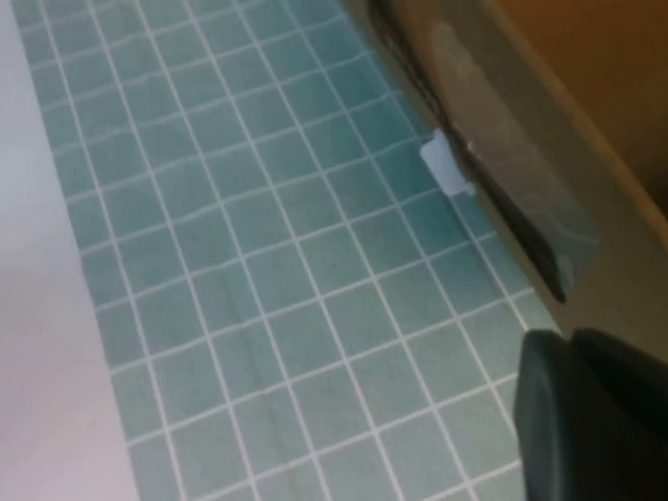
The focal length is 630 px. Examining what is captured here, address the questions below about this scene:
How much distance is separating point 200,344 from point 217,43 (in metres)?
0.28

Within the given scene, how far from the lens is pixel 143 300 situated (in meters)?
0.44

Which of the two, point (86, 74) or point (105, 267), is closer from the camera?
point (105, 267)

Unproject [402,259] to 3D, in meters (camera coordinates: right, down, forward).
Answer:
(0.055, 0.001, 0.452)

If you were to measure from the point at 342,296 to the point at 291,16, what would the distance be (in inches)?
10.89

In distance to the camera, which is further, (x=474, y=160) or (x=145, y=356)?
(x=145, y=356)

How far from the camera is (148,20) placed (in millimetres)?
561

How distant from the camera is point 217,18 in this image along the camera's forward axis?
22.14 inches

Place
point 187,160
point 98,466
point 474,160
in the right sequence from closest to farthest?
point 474,160
point 98,466
point 187,160

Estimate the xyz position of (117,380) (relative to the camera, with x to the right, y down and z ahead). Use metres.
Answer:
(-0.134, 0.079, 0.409)

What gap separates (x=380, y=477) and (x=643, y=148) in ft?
0.91

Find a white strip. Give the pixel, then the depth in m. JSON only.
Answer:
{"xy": [42, 314], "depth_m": 0.432}

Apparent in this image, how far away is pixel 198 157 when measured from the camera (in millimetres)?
492

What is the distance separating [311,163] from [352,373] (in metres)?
0.17

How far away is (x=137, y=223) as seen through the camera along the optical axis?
1.521ft

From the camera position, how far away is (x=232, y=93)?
1.712 feet

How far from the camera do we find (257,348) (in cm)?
42.0

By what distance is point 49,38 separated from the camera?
55.1 cm
